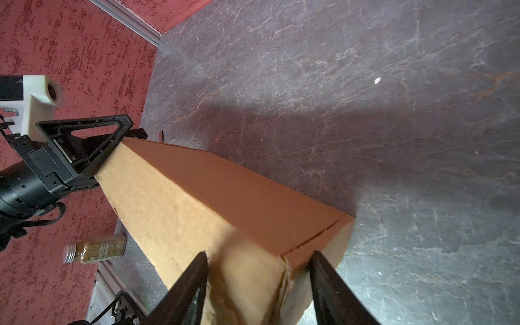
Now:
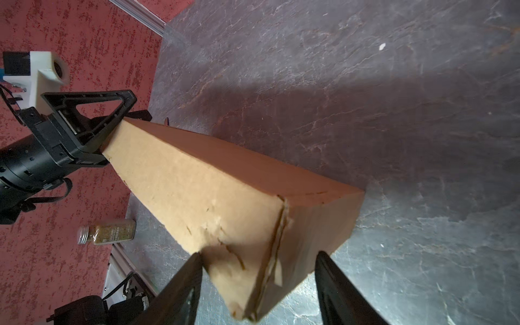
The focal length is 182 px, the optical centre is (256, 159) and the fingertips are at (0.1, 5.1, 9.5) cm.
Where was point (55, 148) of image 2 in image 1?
[48, 177]
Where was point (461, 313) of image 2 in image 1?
out of view
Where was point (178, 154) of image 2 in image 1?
[182, 194]
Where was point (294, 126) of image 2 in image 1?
[293, 150]
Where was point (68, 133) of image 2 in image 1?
[63, 162]
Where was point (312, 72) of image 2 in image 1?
[311, 98]
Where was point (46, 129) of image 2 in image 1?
[40, 158]
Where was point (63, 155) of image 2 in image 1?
[57, 183]
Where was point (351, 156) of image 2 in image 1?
[350, 184]
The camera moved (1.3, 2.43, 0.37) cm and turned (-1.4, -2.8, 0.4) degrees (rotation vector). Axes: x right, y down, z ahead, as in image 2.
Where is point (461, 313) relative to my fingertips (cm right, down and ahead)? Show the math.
Match in image 1: out of view, so can't triangulate
Estimated depth ≈ 14.2 cm
Right of the camera ≈ 16.0 cm
Down from the camera ≈ 11.2 cm
Offset = (right, down, depth) - fingertips = (16.0, 11.2, 14.2) - (0.1, 5.1, 9.5) = (15.9, 6.1, 4.7) cm
If I closed now, would that point be between the fingertips? no
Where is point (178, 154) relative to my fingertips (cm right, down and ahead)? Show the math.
Match in image 1: (182, 194)
Lens distortion: small
With the camera's turn undone = (182, 194) rotated by (1.4, 2.8, -0.4) degrees = (193, 189)
Disparity in y = 189 - 154 = 35 px
Pixels from centre = 189 - 159 = 30 px
Depth = (focal length * move down - pixels from centre * move ahead) / disparity = (182 * 2.43 - 30 * 0.37) / 35 = (442.26 - 11.1) / 35 = 431.16 / 35 = 12.3 cm
Right of the camera = (x - centre x) * depth / focal length = (178 - 256) * 12.3 / 182 = -5.3 cm
Down from the camera = (y - centre y) * depth / focal length = (154 - 159) * 12.3 / 182 = -0.3 cm
Offset = (right, down, depth) - fingertips = (-5.3, -0.3, 12.3) - (0.1, 5.1, 9.5) = (-5.4, -5.4, 2.8) cm
If I closed now, would that point be between the fingertips? no
